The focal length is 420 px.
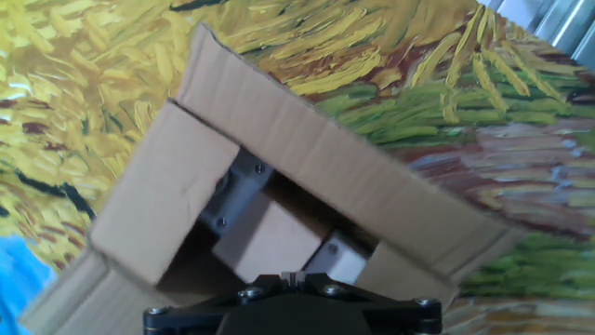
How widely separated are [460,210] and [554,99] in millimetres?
228

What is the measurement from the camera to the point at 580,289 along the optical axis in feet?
1.221

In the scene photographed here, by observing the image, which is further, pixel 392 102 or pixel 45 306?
pixel 392 102

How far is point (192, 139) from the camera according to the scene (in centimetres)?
25.1

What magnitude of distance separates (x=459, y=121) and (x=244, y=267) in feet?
0.755

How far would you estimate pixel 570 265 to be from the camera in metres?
0.373

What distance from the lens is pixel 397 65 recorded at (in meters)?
0.384

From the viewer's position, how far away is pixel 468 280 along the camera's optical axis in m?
0.379

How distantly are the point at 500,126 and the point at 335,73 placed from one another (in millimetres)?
155

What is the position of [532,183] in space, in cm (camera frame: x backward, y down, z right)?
(-37.5, 1.8, 20.6)

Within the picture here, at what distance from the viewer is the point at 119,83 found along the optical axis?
0.404 m

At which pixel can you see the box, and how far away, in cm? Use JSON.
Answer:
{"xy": [344, 167], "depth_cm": 22.9}

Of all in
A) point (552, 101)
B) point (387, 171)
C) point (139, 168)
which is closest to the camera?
point (387, 171)

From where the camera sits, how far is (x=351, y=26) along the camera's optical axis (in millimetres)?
386

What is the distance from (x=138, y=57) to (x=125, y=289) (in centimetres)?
23.4

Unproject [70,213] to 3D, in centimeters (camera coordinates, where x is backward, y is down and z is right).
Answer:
(-40.7, 4.8, -22.2)

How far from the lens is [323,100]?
389mm

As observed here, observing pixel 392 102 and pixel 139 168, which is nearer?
pixel 139 168
